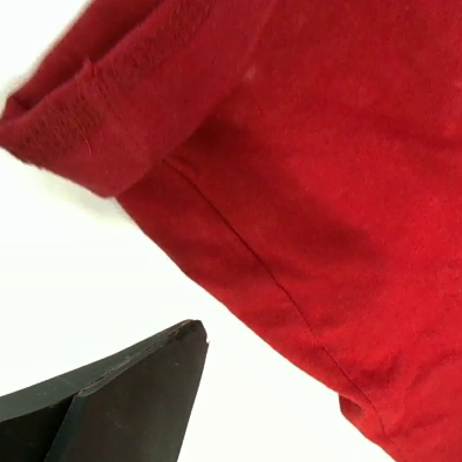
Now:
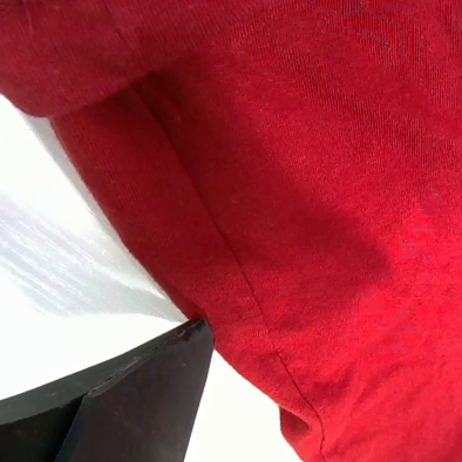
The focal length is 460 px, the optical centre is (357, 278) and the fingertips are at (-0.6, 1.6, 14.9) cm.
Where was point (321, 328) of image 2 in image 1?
[356, 324]
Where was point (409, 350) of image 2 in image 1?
[454, 339]
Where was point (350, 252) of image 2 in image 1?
[366, 259]
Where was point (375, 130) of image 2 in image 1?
[363, 158]
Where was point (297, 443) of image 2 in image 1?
[358, 424]
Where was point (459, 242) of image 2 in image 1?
out of view
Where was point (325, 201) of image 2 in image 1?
[333, 220]
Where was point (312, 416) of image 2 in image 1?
[362, 399]
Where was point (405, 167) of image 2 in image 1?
[398, 182]
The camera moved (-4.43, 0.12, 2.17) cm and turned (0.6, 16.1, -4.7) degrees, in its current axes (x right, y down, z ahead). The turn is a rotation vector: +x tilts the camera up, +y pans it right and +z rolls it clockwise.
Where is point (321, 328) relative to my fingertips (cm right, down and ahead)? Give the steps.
In image 1: (356, 324)
Lens distortion: small
Without the rotation = (356, 324) rotated by (-0.6, -16.1, 4.7) degrees = (219, 325)
Shift in x = 219 − 321 = -102 px
Pixels from centre = 219 − 357 = -138 px
Depth = (focal length × move right − pixels from centre × move ahead) / shift = (460 × (-4.43) − (-138) × 2.17) / (-102) = (-2037.8 − (-299.46)) / (-102) = -1738.34 / (-102) = 17.0 cm
Right of the camera = (x − centre x) × depth / focal length = (321 − 357) × 17.0 / 460 = -1.3 cm
Down from the camera = (y − centre y) × depth / focal length = (328 − 278) × 17.0 / 460 = 1.8 cm
Offset = (right, down, depth) − fingertips = (-1.3, 1.8, 17.0) − (-0.6, 1.6, 14.9) = (-0.7, 0.2, 2.1) cm
Is that point where the fingertips would close? no
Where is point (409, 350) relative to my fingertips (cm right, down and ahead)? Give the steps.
In image 1: (454, 339)
Lens distortion: small
Without the rotation = (454, 339) rotated by (-0.6, -16.1, 4.7) degrees = (318, 345)
Shift in x = 318 − 409 = -91 px
Pixels from centre = 318 − 357 = -39 px
Depth = (focal length × move right − pixels from centre × move ahead) / shift = (460 × (-4.43) − (-39) × 2.17) / (-91) = (-2037.8 − (-84.63)) / (-91) = -1953.17 / (-91) = 21.5 cm
Right of the camera = (x − centre x) × depth / focal length = (409 − 357) × 21.5 / 460 = 2.4 cm
Down from the camera = (y − centre y) × depth / focal length = (350 − 278) × 21.5 / 460 = 3.4 cm
Offset = (right, down, depth) − fingertips = (2.4, 3.4, 21.5) − (-0.6, 1.6, 14.9) = (3.0, 1.8, 6.6) cm
Is that point where the fingertips would close? no
